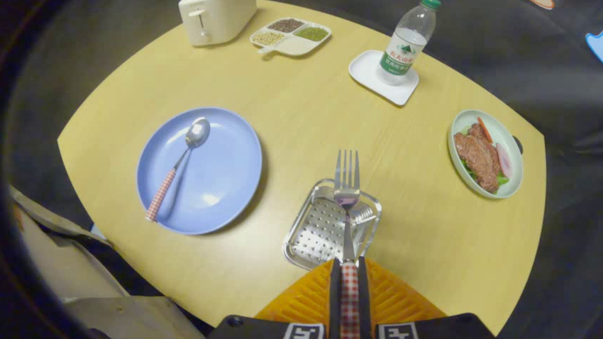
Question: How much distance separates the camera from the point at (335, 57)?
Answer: Somewhere near 44.1 centimeters.

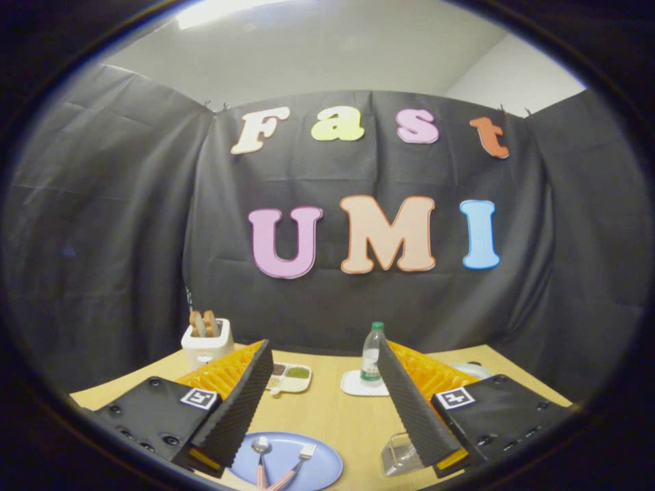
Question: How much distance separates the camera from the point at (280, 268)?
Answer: Somewhere near 82.8 centimeters.

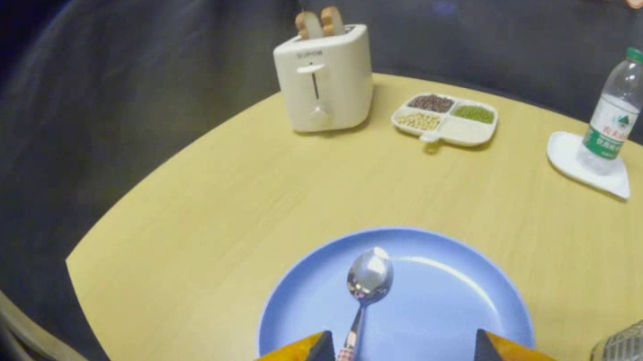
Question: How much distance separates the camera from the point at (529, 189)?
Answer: Somewhere near 29.5 centimeters.

